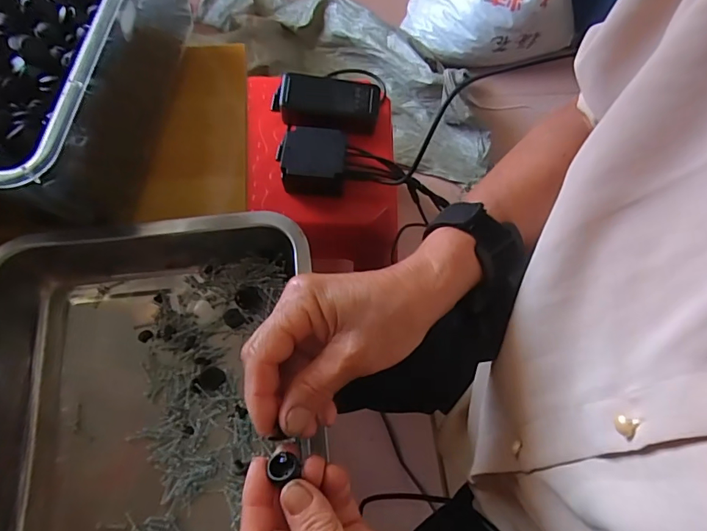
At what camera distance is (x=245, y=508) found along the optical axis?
0.236 m

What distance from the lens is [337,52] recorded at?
1099mm

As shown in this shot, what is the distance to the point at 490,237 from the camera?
0.276 m

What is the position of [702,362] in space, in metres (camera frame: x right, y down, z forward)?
(0.136, 0.038, 0.180)

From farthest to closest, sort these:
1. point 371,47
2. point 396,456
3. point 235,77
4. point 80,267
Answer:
1. point 371,47
2. point 396,456
3. point 235,77
4. point 80,267

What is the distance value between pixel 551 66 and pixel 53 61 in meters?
1.108

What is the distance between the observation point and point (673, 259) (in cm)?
20.3

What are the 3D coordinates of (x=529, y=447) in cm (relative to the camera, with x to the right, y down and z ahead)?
(10.6, 11.0, 27.9)

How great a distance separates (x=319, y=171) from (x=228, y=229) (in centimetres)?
24.2

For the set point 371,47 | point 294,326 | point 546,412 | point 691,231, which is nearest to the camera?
point 691,231

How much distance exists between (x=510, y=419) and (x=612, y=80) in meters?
0.214

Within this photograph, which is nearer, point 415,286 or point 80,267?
point 415,286

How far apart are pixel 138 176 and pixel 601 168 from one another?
1.177ft

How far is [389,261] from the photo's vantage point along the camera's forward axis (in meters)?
0.711

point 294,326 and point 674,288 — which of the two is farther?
point 294,326

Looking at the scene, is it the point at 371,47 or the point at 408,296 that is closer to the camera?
the point at 408,296

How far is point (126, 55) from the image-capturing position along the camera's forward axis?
1.174 feet

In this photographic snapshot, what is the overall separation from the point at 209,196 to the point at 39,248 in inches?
5.51

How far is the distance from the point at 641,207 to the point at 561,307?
0.221 feet

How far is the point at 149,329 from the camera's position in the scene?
0.372m

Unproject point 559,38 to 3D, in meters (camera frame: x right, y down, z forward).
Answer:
(0.489, -0.540, 1.096)

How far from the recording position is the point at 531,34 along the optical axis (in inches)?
40.28

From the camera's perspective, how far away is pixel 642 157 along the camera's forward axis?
0.686 ft
